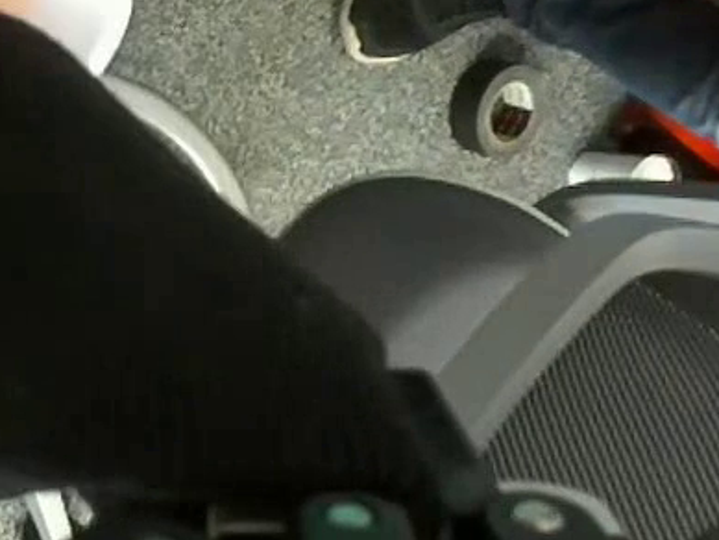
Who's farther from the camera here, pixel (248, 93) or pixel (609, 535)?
Pixel (248, 93).
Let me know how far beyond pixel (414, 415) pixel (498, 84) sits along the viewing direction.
1.59 m.
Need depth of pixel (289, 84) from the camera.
1.58 m.
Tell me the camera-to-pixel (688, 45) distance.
1.43 m.
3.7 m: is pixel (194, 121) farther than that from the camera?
No.
